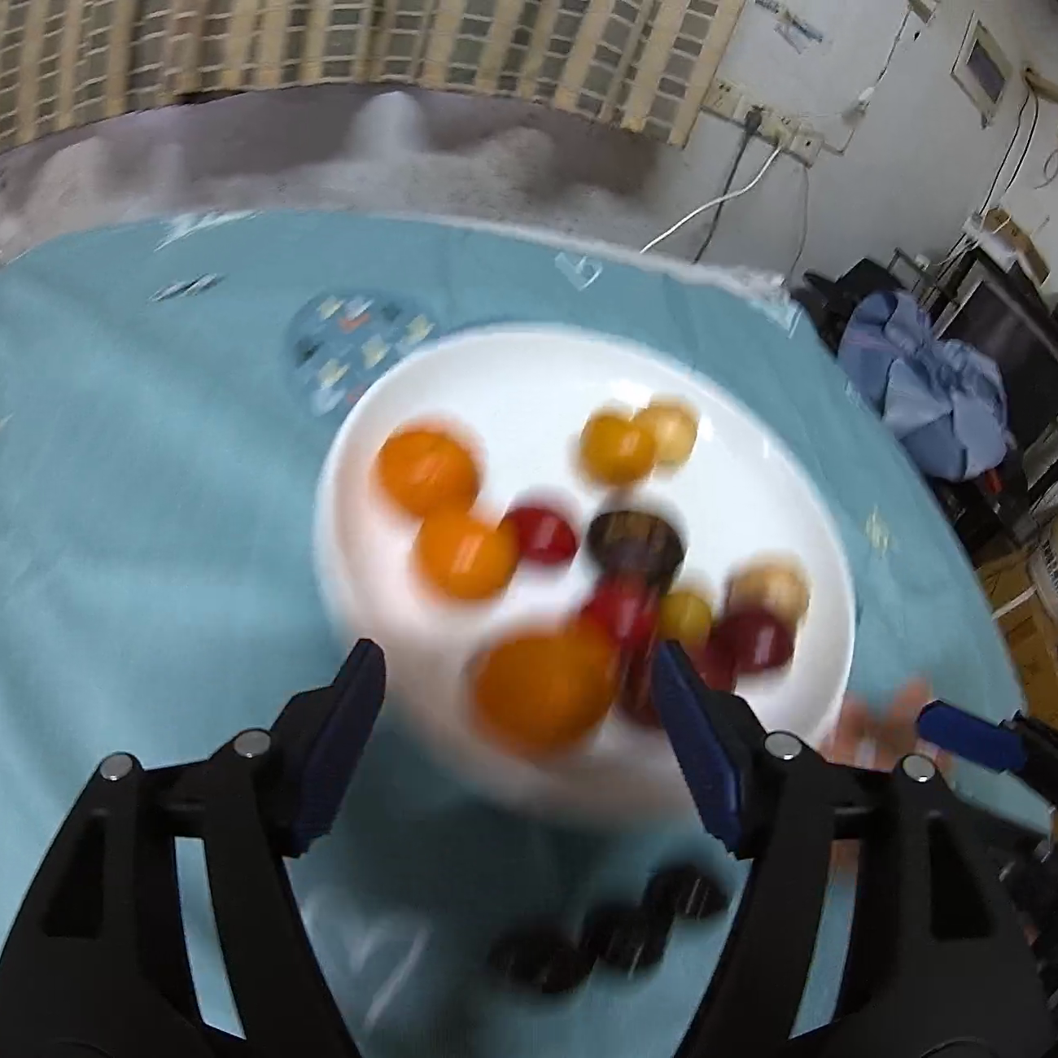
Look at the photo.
### With fingers that open to 3 inches, is the smaller orange at pixel (464, 556) narrow enough for the gripper to close around it? Yes or no?
yes

### In the photo, does the blue cloth at pixel (98, 567) lie right or left of the white plate at pixel (526, 387)?
left

### To get to the blue cloth at pixel (98, 567), which way along the depth axis does the white plate at pixel (526, 387) move, closer to the camera or farther from it?
closer

### Taking the smaller orange at pixel (464, 556) as reference, does the blue cloth at pixel (98, 567) lie to the right or left of it in the picture?
left

### Judging by the image, which way, down or up, should the smaller orange at pixel (464, 556) go to reach the white plate at pixel (526, 387)?
up

### With respect to the camera, is the smaller orange at pixel (464, 556) moved farther or closer when it's brought to the white plate at pixel (526, 387)?
farther

